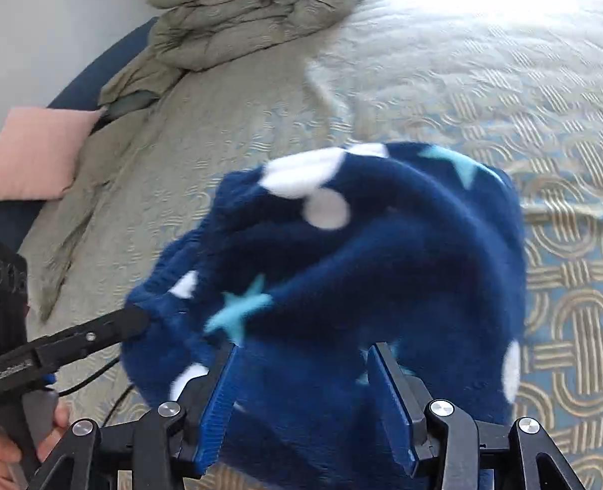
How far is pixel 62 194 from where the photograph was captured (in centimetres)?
72.1

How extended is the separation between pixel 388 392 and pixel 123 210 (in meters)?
0.594

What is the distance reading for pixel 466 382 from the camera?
0.115 meters

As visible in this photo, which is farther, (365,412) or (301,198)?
(301,198)

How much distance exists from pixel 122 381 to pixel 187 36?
1.030 m

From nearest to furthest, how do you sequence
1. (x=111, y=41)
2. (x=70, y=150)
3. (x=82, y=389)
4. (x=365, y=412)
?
1. (x=365, y=412)
2. (x=82, y=389)
3. (x=70, y=150)
4. (x=111, y=41)

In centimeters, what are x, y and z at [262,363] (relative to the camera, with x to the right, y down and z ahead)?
(-2.1, 6.2, 15.2)

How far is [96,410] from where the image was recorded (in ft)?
0.920

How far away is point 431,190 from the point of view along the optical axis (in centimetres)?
15.2

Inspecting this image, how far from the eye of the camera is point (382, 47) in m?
0.462

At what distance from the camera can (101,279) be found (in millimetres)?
436

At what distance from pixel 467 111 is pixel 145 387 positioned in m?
0.393

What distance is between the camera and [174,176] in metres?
0.500

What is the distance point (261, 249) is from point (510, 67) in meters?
0.415

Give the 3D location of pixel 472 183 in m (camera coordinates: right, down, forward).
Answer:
(0.101, -0.038, 0.162)

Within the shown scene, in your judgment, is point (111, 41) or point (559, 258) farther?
point (111, 41)

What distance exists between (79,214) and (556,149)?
2.884ft

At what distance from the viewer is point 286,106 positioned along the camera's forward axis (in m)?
0.462

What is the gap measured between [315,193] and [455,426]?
14.3cm

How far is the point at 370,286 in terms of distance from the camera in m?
0.153

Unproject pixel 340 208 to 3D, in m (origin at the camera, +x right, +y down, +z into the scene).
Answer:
(0.022, -0.021, 0.175)

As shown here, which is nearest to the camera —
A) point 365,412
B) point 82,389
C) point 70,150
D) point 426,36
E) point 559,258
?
point 365,412

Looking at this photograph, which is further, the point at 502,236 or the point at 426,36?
the point at 426,36
